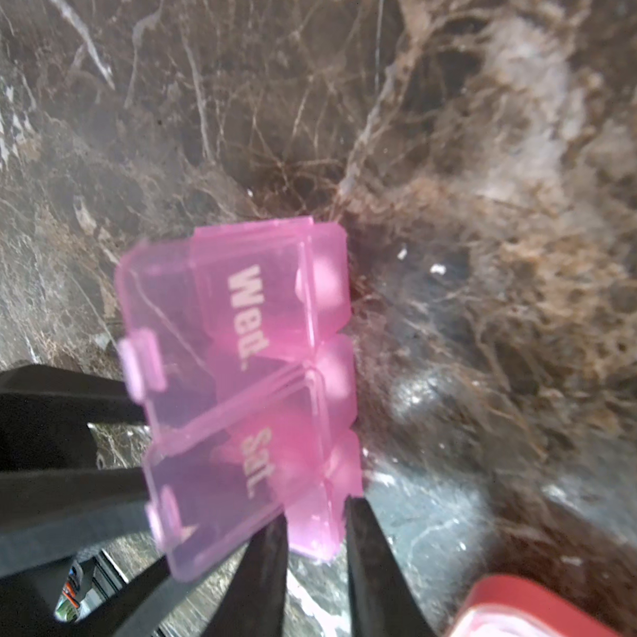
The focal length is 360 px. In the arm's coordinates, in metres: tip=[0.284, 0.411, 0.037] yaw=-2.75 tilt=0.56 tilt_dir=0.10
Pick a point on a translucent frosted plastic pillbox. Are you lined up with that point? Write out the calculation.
Translucent frosted plastic pillbox: at (270, 472)
Going straight down, the gripper lands at: (324, 511)
Error right in the picture ≈ -0.008 m
Error up in the picture ≈ 0.018 m
Picture right, in the arm's axes = (cos(yaw), sin(yaw)) = (cos(-2.75), sin(-2.75)) = (-0.924, -0.382)
Picture up, in the arm's axes = (-sin(yaw), cos(yaw)) = (0.382, -0.924)
Move = error right * picture right + error up * picture up = -0.008 * (-0.924, -0.382) + 0.018 * (0.382, -0.924) = (0.014, -0.014) m
Goal = tip + move = (0.284, 0.411) + (0.014, -0.014) = (0.298, 0.397) m
Length of the move = sqrt(0.014^2 + (-0.014)^2) = 0.01980 m
Lined up (within 0.02 m)? 0.01980 < 0.02, so yes
